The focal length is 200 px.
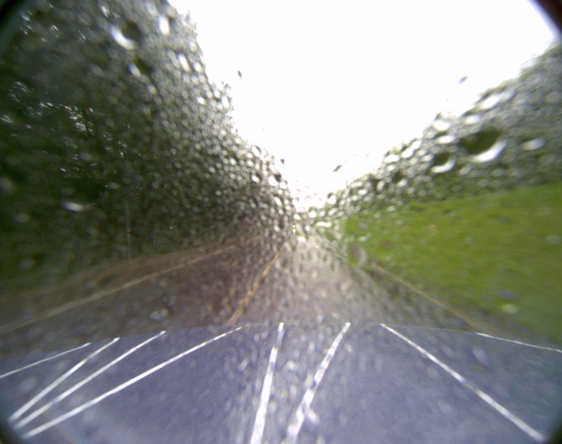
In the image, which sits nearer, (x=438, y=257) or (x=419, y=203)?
(x=438, y=257)

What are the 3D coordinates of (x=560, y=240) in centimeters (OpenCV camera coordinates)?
(435, 26, 309)

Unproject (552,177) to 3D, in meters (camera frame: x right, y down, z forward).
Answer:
(7.09, -1.22, 5.18)

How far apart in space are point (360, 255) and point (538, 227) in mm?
4919

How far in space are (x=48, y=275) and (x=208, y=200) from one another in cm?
740

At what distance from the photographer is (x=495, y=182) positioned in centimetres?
679

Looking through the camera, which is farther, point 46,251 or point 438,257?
point 46,251

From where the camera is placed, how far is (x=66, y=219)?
660 centimetres

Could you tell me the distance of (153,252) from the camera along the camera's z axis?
10322 mm

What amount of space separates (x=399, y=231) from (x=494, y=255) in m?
4.02

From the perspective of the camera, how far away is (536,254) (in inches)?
128

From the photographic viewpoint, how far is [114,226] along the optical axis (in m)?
8.84

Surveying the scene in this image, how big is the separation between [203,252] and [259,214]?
16078 mm

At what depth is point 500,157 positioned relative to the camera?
6496 mm

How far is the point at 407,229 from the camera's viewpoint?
24.9 feet

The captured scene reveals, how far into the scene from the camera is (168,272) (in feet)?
23.2

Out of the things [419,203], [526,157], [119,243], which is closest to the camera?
[526,157]

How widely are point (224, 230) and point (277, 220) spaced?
2723 centimetres

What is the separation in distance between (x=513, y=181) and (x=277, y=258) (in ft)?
28.6

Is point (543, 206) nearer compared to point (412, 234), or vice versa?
point (543, 206)

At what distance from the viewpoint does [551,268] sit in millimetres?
2910

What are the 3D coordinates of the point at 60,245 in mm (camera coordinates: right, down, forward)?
(-7139, 673, 6369)

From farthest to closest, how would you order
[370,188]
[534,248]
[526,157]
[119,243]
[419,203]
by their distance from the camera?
[370,188] > [419,203] > [119,243] > [526,157] > [534,248]
